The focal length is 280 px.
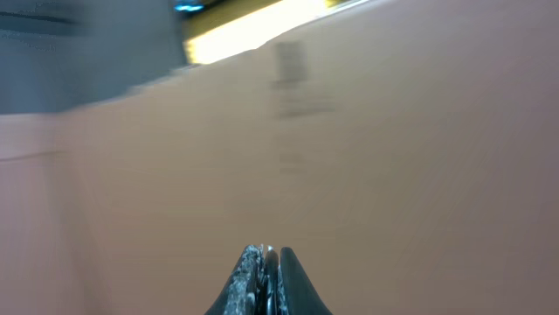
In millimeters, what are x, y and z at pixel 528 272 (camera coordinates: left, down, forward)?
(-344, 159, 384)

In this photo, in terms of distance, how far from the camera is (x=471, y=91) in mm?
367

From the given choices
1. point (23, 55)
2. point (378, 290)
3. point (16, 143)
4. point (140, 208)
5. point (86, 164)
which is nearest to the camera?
point (378, 290)

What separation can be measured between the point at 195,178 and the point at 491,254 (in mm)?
542

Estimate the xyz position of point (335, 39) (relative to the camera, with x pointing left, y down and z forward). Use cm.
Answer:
(-8.9, -17.7, 42.9)

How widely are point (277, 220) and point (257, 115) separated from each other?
20.2 cm

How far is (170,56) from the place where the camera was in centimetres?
211.7

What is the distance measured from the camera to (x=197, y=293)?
2.302ft

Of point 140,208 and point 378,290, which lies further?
point 140,208

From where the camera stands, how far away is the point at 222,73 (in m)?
0.536

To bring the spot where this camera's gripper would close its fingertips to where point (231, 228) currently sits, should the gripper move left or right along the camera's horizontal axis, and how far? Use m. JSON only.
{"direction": "left", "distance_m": 0.098}

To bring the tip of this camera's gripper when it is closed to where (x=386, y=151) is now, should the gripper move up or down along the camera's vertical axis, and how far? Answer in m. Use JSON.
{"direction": "up", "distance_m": 0.042}

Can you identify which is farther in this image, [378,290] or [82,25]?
[82,25]

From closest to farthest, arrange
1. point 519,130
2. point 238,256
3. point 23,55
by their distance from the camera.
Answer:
point 519,130
point 238,256
point 23,55

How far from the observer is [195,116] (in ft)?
1.925

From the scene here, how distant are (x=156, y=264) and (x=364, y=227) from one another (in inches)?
22.53

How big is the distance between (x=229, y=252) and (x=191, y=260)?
125mm

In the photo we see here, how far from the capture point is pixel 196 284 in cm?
69.8

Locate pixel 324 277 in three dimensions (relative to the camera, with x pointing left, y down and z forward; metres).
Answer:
(-0.089, 0.228, 0.531)

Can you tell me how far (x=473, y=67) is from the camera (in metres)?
0.360

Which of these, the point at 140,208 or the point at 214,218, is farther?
the point at 140,208

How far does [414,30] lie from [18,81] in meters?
2.921

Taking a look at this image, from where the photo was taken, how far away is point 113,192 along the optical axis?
0.774 meters

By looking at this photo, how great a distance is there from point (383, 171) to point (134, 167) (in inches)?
23.28

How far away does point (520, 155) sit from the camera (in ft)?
1.177

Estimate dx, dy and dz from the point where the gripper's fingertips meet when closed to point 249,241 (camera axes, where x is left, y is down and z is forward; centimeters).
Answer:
(5.8, 14.2, 49.6)

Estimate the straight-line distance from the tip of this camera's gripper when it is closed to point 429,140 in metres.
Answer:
0.379
